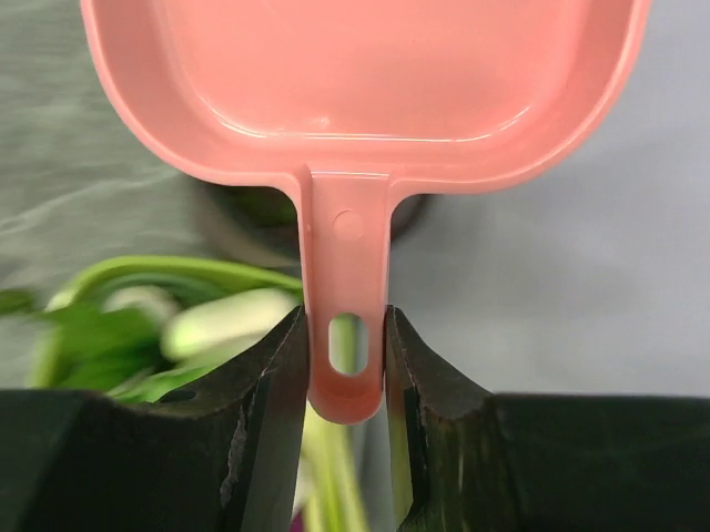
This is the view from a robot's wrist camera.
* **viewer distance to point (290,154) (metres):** 0.13
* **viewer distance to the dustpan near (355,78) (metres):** 0.13
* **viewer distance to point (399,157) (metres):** 0.13
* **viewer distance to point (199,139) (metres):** 0.13
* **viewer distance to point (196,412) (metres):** 0.06
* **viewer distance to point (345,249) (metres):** 0.13
